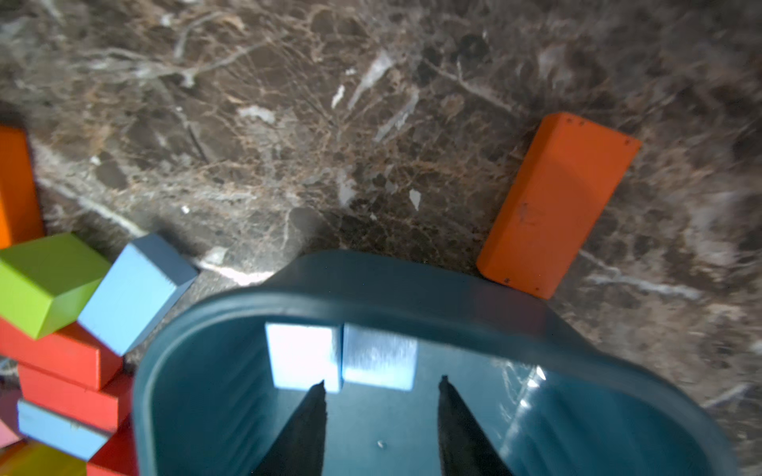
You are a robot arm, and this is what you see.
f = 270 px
(1) Looking at the image, is the orange block situated on the gripper's left or right?
Solution: right
(2) Forward gap along the gripper's axis between gripper tips and the orange block? In mm, please. Number only.
Solution: 32
(3) In the end effector frame, what up/down move lines me up with the orange block? In mm, please.
Solution: up by 57
